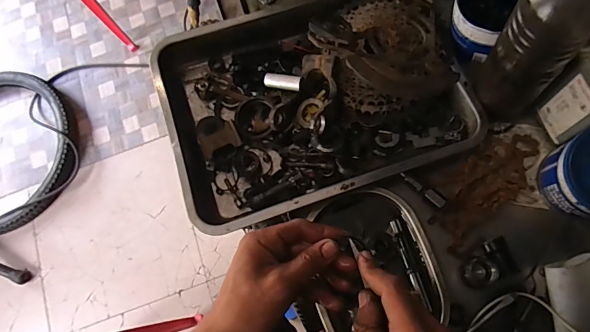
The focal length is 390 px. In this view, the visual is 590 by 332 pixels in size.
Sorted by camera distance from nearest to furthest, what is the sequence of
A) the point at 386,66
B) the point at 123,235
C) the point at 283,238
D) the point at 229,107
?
the point at 283,238
the point at 386,66
the point at 229,107
the point at 123,235

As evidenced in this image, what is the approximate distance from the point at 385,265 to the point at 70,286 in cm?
141.2

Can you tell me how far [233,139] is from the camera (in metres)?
0.530

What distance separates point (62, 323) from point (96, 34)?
1.181 m

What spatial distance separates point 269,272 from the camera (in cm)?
33.0

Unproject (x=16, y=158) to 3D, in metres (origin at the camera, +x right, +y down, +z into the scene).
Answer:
(-1.109, -0.024, 1.677)

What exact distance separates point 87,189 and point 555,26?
1.647 metres

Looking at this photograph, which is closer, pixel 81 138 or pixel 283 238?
pixel 283 238

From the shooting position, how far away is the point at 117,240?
1506 millimetres

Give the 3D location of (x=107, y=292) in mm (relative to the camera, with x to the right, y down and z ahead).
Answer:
(-682, 470, 1469)

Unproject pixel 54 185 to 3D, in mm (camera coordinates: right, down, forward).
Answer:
(-907, 80, 1567)

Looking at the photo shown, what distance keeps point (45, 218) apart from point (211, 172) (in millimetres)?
1354

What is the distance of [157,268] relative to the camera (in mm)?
1462

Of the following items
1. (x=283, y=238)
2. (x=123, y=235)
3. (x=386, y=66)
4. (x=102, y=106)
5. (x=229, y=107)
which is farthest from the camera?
(x=102, y=106)

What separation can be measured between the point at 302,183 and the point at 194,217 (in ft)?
0.468

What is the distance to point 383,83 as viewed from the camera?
0.484m

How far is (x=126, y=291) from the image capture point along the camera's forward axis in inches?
57.66

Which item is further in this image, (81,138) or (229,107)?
(81,138)

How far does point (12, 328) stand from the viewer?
1.472m

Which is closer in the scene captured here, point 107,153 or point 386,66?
point 386,66

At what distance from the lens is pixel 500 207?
0.487 m

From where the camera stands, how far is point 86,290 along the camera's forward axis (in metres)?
1.474

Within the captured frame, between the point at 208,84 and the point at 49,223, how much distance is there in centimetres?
133.7
